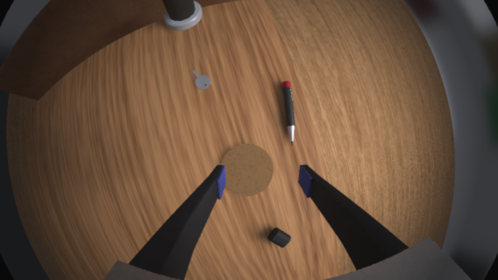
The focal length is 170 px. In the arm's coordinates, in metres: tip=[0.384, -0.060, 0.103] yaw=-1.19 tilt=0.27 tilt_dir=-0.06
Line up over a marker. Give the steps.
Marker: at (289, 109)
Spot straight below the gripper: (244, 158)
Gap right in the image ≈ 0.082 m
Gap up in the image ≈ 0.092 m
Image right, in the arm's axes = (cos(yaw), sin(yaw)) = (cos(-1.19), sin(-1.19)) = (0.372, -0.928)
Image up, in the arm's axes = (-sin(yaw), cos(yaw)) = (0.928, 0.372)
Move = gap right × image right + gap up × image up = 0.082 × (0.372, -0.928) + 0.092 × (0.928, 0.372) = (0.116, -0.042) m
Goal = tip + move = (0.384, -0.060) + (0.116, -0.042) = (0.500, -0.102) m
Length of the move = √(0.116² + (-0.042)²) = 0.123 m
Lined up before the move (within 0.02 m)? 0.123 ≥ 0.02, so no
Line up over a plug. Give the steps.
Plug: at (279, 237)
Spot straight below the gripper: (244, 158)
Gap right in the image ≈ 0.066 m
Gap up in the image ≈ -0.156 m
Image right, in the arm's axes = (cos(yaw), sin(yaw)) = (cos(-1.19), sin(-1.19)) = (0.372, -0.928)
Image up, in the arm's axes = (-sin(yaw), cos(yaw)) = (0.928, 0.372)
Move = gap right × image right + gap up × image up = 0.066 × (0.372, -0.928) + (-0.156) × (0.928, 0.372) = (-0.120, -0.119) m
Goal = tip + move = (0.384, -0.060) + (-0.120, -0.119) = (0.264, -0.179) m
Length of the move = √((-0.120)² + (-0.119)²) = 0.169 m
Lined up before the move (within 0.02 m)? 0.169 ≥ 0.02, so no
